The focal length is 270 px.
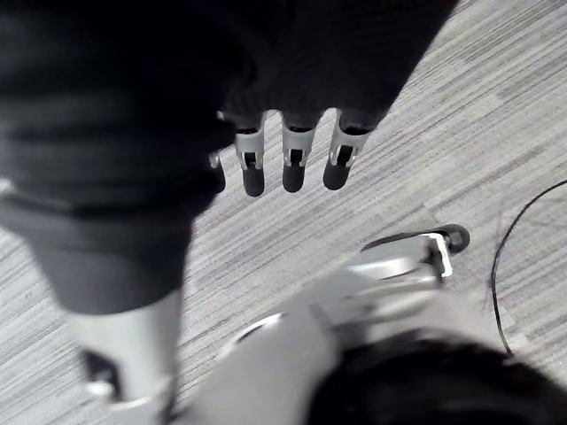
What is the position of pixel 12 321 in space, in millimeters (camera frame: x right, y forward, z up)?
(-799, 777, -296)

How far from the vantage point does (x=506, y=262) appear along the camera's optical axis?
47.6cm

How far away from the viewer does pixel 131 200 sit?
0.158 ft

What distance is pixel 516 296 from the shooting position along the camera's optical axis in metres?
0.463

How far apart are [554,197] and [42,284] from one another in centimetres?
124.5

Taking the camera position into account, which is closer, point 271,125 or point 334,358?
point 334,358

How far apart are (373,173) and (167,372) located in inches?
22.23

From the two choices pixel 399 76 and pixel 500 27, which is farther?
pixel 500 27

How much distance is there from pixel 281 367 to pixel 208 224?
529 mm

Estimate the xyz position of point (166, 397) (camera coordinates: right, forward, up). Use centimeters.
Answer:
(-3.2, 7.6, -5.1)

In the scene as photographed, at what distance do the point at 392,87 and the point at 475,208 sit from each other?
537 mm

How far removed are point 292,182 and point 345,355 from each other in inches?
4.73

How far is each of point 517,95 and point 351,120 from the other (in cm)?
62.8

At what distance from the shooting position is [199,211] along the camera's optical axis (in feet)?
0.199

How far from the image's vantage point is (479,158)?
512mm

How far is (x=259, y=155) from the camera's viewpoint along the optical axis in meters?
0.148

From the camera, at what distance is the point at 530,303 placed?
17.95 inches

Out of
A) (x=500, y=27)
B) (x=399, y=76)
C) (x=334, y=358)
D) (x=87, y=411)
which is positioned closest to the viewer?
(x=399, y=76)

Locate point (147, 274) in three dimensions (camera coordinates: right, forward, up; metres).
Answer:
(-0.026, 0.053, -0.010)

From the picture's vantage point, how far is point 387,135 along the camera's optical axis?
0.565m

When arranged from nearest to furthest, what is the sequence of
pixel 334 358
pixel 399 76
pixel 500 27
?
pixel 399 76
pixel 334 358
pixel 500 27

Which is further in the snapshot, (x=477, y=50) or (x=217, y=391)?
(x=477, y=50)

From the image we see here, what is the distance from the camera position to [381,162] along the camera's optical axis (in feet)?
1.835
